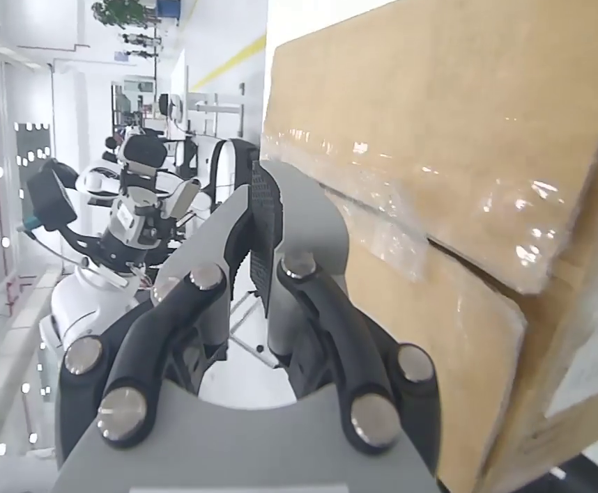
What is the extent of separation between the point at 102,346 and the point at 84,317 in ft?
1.225

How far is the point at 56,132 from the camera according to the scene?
19.482ft

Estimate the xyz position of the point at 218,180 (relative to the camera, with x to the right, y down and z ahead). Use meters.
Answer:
(-0.616, -0.484, 2.413)

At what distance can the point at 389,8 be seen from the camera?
0.558 feet

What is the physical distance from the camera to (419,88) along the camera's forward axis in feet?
0.523

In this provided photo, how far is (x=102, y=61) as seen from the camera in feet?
18.976

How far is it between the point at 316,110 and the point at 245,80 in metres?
2.836

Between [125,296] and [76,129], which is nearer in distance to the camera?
[125,296]

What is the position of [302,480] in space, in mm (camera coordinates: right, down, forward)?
(0, 36, 56)

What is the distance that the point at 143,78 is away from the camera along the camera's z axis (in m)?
6.038

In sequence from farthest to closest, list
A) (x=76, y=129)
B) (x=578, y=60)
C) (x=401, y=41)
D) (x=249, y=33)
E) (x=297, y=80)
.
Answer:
(x=76, y=129), (x=249, y=33), (x=297, y=80), (x=401, y=41), (x=578, y=60)

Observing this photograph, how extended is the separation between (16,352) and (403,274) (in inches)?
303.91

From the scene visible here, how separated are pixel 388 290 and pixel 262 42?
268.1cm

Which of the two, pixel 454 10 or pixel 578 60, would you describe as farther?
pixel 454 10

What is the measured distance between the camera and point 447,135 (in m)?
0.148

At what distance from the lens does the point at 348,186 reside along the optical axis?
0.221 m

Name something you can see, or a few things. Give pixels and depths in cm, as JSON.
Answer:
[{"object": "box", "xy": [449, 99], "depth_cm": 14.4}]

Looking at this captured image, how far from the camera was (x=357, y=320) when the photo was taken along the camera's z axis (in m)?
0.080
